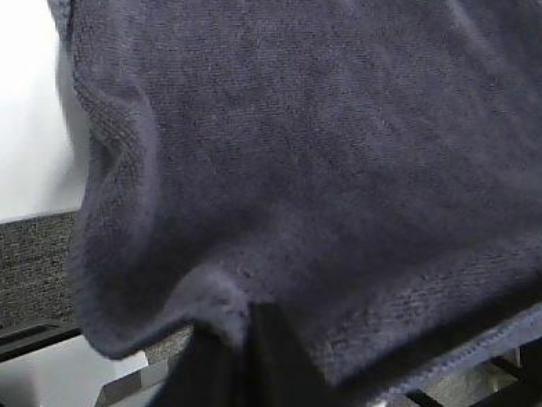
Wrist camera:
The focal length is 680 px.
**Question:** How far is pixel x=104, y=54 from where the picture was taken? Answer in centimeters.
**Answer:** 20.3 centimeters

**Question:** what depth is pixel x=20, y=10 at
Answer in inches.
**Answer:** 7.7 inches

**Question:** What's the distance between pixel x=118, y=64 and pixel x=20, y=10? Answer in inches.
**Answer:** 1.3 inches

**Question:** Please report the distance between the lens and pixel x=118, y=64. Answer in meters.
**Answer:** 0.204 meters

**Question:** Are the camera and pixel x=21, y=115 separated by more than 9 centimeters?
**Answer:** yes

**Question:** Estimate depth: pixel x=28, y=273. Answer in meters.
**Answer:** 0.825 meters

